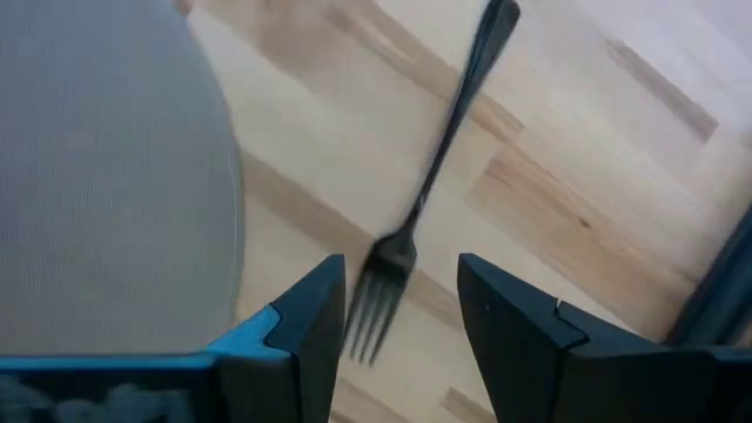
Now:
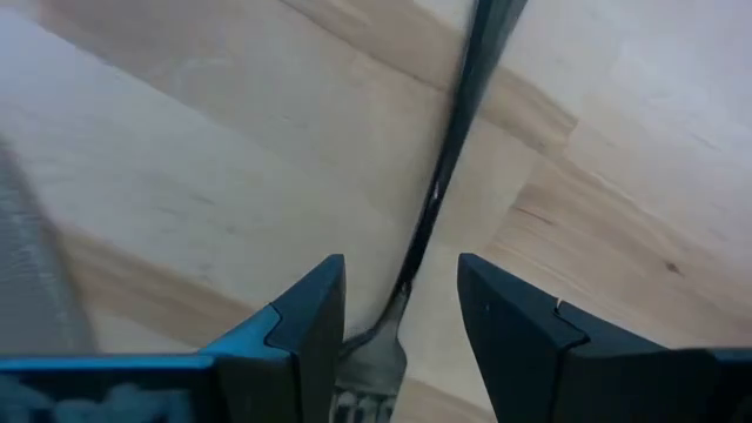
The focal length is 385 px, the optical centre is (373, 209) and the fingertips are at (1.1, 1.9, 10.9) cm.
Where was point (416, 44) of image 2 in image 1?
[434, 75]
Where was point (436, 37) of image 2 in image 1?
[446, 72]
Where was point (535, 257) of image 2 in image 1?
[499, 205]
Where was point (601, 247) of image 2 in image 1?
[540, 205]
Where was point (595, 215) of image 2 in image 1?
[536, 184]
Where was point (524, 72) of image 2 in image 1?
[495, 96]
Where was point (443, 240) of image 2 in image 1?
[443, 184]
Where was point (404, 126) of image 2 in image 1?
[425, 117]
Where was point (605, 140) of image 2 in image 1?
[542, 139]
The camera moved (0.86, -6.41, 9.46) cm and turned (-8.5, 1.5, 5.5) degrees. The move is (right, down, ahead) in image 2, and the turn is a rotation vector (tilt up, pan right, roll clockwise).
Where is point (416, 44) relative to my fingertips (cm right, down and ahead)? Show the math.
Match in image 1: (434, 75)
Lens distortion: small
With the camera's turn undone = (434, 75) rotated by (8.5, -1.5, -5.5) degrees = (411, 2)
Disparity in y = 2 - 44 = -42 px
Pixels from centre = 2 - 209 = -207 px
Depth = (focal length × move down - pixels from centre × move ahead) / disparity = (385 × (-6.41) - (-207) × 9.46) / (-42) = (-2467.85 - (-1958.22)) / (-42) = -509.63 / (-42) = 12.1 cm
Right of the camera = (x - centre x) × depth / focal length = (416 - 373) × 12.1 / 385 = 1.4 cm
Down from the camera = (y - centre y) × depth / focal length = (44 - 209) × 12.1 / 385 = -5.2 cm
From the fingertips = (right, down, depth) - fingertips = (1.4, -5.2, 12.1) - (1.1, 1.9, 10.9) = (0.3, -7.1, 1.2) cm
Between the fingers? no
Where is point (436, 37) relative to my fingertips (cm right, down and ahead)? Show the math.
Match in image 1: (446, 72)
Lens distortion: small
With the camera's turn undone = (446, 72) rotated by (8.5, -1.5, -5.5) degrees = (423, -2)
Disparity in y = -2 - 37 = -39 px
Pixels from centre = -2 - 209 = -211 px
Depth = (focal length × move down - pixels from centre × move ahead) / disparity = (385 × (-6.41) - (-211) × 9.46) / (-39) = (-2467.85 - (-1996.06)) / (-39) = -471.79 / (-39) = 12.1 cm
Right of the camera = (x - centre x) × depth / focal length = (436 - 373) × 12.1 / 385 = 2.0 cm
Down from the camera = (y - centre y) × depth / focal length = (37 - 209) × 12.1 / 385 = -5.4 cm
From the fingertips = (right, down, depth) - fingertips = (2.0, -5.4, 12.1) - (1.1, 1.9, 10.9) = (0.9, -7.3, 1.2) cm
Between the fingers? no
